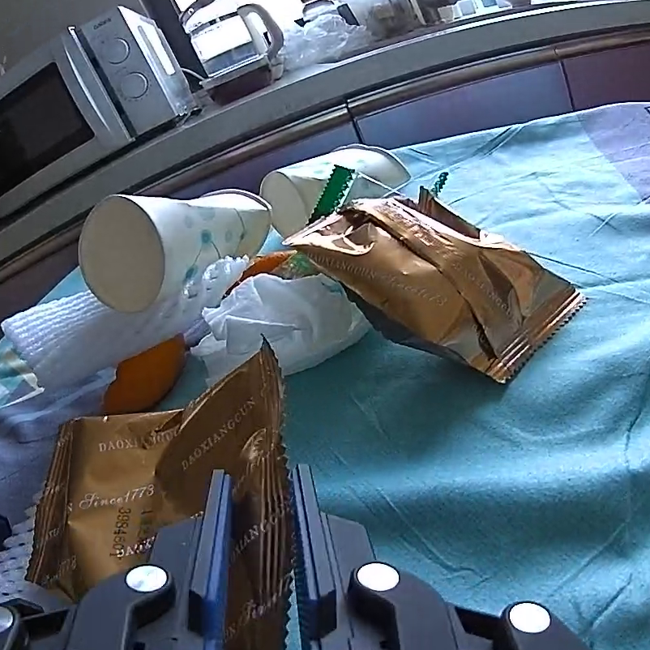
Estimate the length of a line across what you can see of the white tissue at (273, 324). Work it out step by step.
True size ≈ 4.1 cm
Endpoints: (251, 278), (297, 371)
Size in the image = √((297 - 251)² + (371 - 278)²) = 104 px
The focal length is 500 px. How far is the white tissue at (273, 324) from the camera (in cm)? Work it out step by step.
Depth = focal length × true size / size in the image = 500 × 4.1 / 104 = 19.7 cm
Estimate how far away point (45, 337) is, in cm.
21.2
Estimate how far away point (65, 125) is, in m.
0.775
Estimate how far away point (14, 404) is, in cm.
31.7
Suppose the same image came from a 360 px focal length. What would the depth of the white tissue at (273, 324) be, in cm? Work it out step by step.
Depth = focal length × true size / size in the image = 360 × 4.1 / 104 = 14.2 cm
